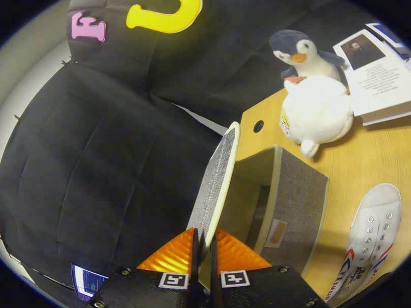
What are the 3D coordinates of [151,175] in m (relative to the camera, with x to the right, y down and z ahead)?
(-0.308, 0.139, 0.919)

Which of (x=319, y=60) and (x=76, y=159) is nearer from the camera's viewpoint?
(x=319, y=60)

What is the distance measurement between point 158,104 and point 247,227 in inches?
38.07

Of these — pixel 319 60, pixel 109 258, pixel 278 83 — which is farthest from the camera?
pixel 109 258

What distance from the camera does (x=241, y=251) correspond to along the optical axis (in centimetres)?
9.3

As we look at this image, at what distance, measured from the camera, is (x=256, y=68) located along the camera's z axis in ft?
1.85

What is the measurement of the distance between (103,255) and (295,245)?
3.370ft

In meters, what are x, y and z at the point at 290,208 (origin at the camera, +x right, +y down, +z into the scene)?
(0.109, 0.079, 0.184)

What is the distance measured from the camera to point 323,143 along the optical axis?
0.31 meters

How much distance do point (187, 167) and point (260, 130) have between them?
1.810 ft

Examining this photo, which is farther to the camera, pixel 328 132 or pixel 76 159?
pixel 76 159

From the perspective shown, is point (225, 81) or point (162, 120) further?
point (162, 120)

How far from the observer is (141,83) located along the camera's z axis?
96.1 cm

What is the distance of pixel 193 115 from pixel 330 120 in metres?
0.99

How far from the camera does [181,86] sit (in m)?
0.87

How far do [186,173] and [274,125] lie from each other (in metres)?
0.63

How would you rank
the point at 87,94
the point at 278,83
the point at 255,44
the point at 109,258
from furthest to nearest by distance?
the point at 87,94, the point at 109,258, the point at 278,83, the point at 255,44

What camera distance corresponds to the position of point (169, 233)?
0.87 metres

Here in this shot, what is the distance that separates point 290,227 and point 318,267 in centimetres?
15.1

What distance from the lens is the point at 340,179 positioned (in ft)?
0.78

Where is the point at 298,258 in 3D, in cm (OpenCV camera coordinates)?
(15.1, 18.9, 18.5)

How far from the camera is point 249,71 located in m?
0.59

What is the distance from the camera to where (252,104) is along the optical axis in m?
0.78
